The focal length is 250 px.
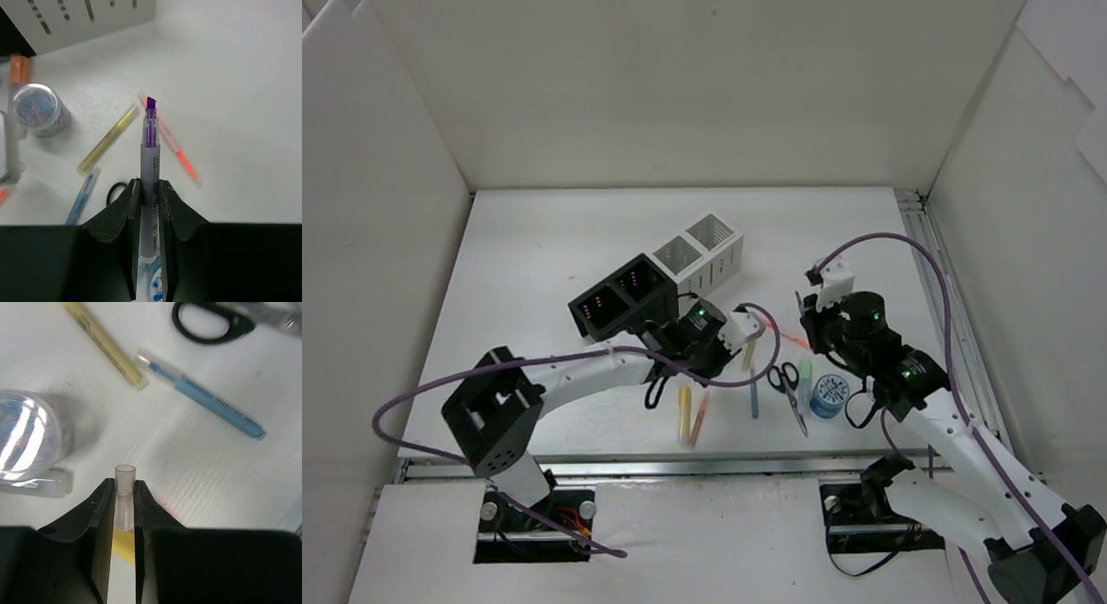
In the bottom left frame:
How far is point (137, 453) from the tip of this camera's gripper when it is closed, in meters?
0.053

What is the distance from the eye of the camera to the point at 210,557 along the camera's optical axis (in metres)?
0.032

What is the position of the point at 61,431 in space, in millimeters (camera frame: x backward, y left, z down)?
(-151, 56, -13)

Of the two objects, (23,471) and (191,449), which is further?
(191,449)

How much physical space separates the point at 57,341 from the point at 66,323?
14mm

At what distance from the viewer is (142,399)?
189mm

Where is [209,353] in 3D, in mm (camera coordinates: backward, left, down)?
(-185, -42, -73)

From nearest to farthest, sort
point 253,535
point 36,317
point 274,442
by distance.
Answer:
point 253,535 < point 36,317 < point 274,442

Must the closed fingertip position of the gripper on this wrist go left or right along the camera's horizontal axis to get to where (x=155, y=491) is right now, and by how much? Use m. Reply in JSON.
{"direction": "right", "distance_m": 0.020}

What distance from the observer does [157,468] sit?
20.1 centimetres

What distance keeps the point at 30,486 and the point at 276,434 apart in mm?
197

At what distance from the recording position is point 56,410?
0.147m

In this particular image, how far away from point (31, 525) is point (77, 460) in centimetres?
7.4

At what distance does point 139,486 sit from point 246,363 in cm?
12.7

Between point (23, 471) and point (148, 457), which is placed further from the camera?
point (148, 457)

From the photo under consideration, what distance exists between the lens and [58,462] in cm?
19.5

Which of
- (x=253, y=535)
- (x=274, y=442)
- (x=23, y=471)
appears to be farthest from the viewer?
(x=274, y=442)

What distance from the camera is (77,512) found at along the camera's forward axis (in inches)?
3.56

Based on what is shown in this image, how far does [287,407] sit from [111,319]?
0.148 meters

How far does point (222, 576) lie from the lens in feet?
0.100

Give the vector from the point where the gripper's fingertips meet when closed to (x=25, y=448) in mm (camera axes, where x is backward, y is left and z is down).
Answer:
(-2, 63, -22)

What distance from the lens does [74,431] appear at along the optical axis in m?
0.191

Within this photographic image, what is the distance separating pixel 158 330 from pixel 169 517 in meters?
0.143

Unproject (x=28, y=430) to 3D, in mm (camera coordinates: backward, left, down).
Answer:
(-149, 76, -14)

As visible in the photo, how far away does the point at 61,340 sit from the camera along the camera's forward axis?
0.581 feet

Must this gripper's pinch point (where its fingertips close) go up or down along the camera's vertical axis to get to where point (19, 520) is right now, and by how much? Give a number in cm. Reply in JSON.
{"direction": "down", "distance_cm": 3.9}
